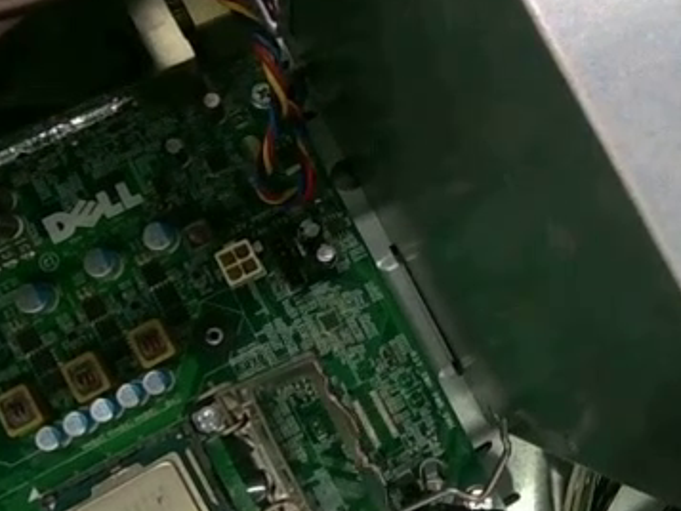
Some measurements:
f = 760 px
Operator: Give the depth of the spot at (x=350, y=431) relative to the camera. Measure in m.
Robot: 0.22 m
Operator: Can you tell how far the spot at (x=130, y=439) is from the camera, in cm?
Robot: 21 cm
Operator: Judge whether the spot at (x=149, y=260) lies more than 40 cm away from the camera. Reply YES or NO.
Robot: NO
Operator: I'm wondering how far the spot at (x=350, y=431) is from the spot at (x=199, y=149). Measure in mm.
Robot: 92 mm
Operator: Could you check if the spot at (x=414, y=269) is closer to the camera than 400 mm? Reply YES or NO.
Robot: YES
